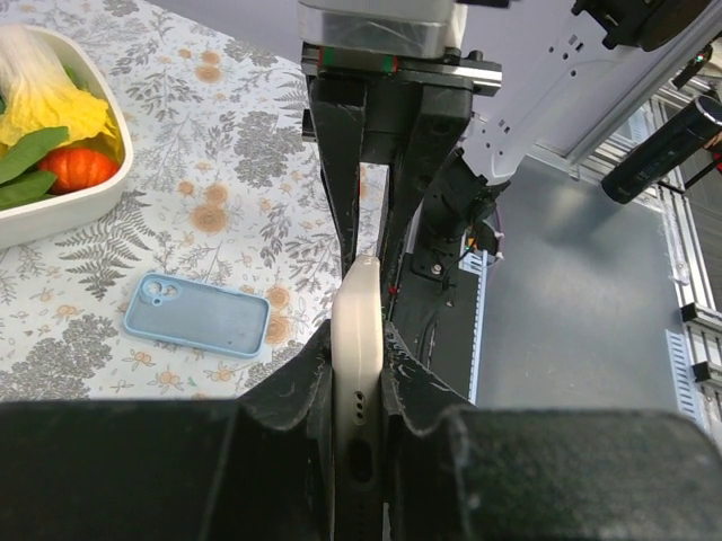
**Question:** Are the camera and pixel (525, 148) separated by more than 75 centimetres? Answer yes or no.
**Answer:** no

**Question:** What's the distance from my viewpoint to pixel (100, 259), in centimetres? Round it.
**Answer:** 51

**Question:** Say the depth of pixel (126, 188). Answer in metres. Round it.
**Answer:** 0.56

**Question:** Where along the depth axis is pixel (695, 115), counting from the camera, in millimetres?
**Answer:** 695

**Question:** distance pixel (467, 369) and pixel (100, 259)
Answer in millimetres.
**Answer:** 468

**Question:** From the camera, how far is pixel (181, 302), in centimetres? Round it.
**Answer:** 51

